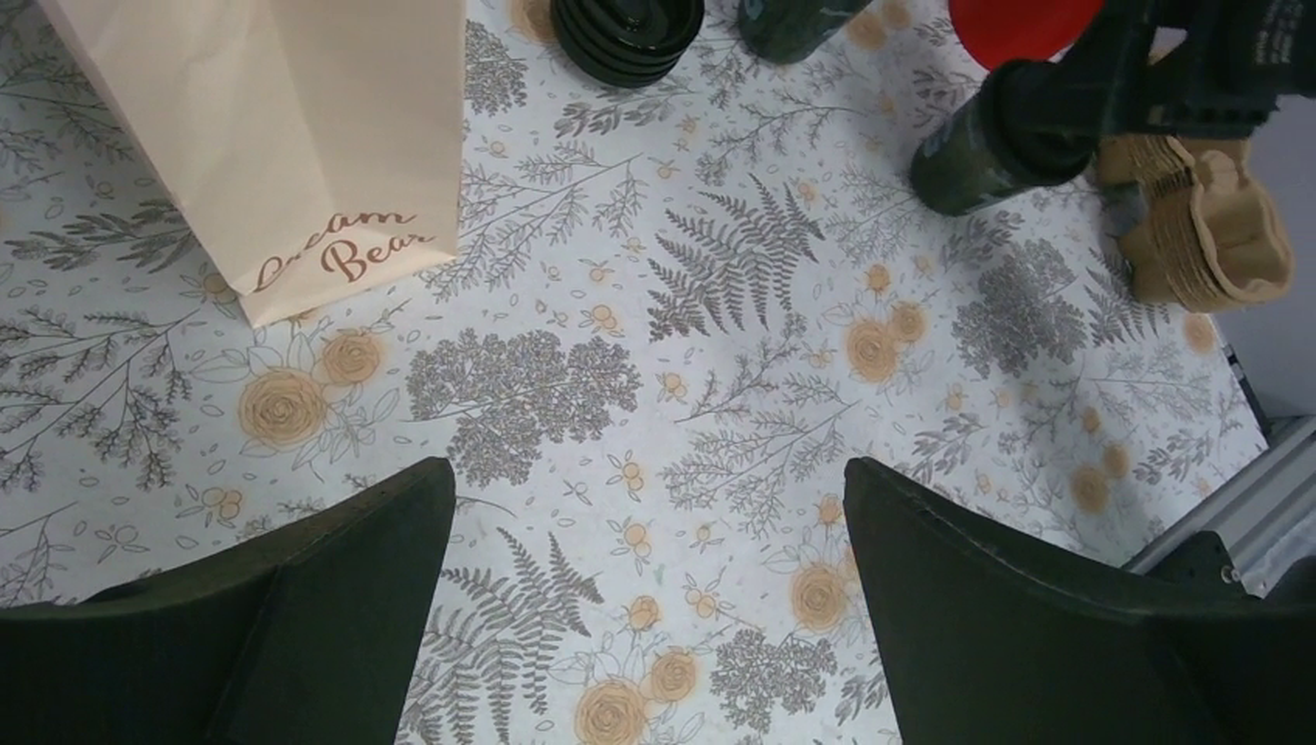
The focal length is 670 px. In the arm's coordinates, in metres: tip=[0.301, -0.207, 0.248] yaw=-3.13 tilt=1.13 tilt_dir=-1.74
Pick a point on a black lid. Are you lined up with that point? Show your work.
Black lid: pixel (623, 38)
Spot straight below the gripper: (504, 506)
Gap right in the picture ≈ 0.049 m
Gap up in the picture ≈ 0.278 m
Picture right, in the arm's axes = (cos(yaw), sin(yaw)) = (cos(-3.13), sin(-3.13)) = (-1.000, -0.012)
Picture up, in the arm's axes = (-sin(yaw), cos(yaw)) = (0.012, -1.000)
Move = gap right * picture right + gap up * picture up = 0.049 * (-1.000, -0.012) + 0.278 * (0.012, -1.000) = (-0.046, -0.279) m
Target = tip + move = (0.301, -0.207) + (-0.046, -0.279) = (0.255, -0.486) m
Distance to move = sqrt((-0.046)^2 + (-0.279)^2) = 0.283 m
Lined up (within 0.02 m)? 0.283 >= 0.02, so no
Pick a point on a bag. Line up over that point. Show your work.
Bag: pixel (286, 100)
Spot straight below the gripper: (504, 506)
Gap right in the picture ≈ -0.101 m
Gap up in the picture ≈ 0.128 m
Picture right, in the arm's axes = (cos(yaw), sin(yaw)) = (cos(-3.13), sin(-3.13)) = (-1.000, -0.012)
Picture up, in the arm's axes = (-sin(yaw), cos(yaw)) = (0.012, -1.000)
Move = gap right * picture right + gap up * picture up = -0.101 * (-1.000, -0.012) + 0.128 * (0.012, -1.000) = (0.103, -0.127) m
Target = tip + move = (0.301, -0.207) + (0.103, -0.127) = (0.404, -0.334) m
Distance to move = sqrt(0.103^2 + (-0.127)^2) = 0.164 m
Already lined up (within 0.02 m)? 0.164 >= 0.02, so no
